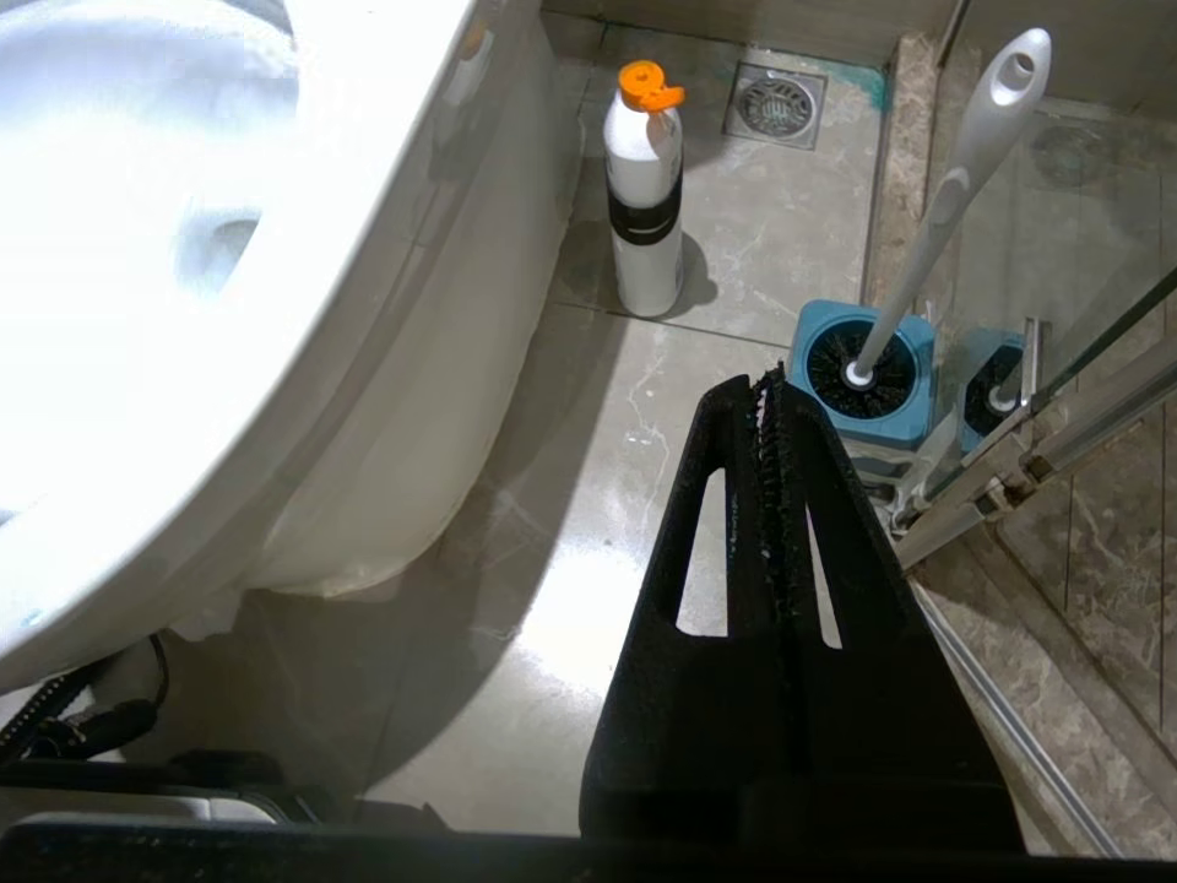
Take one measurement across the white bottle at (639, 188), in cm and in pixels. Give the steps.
True span ≈ 5.5 cm
Opposite edges: (607, 188), (679, 188)
Span in the image = 679 - 607 = 72 px
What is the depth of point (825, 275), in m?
0.779
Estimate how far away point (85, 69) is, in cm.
45.8
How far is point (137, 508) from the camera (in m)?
0.283
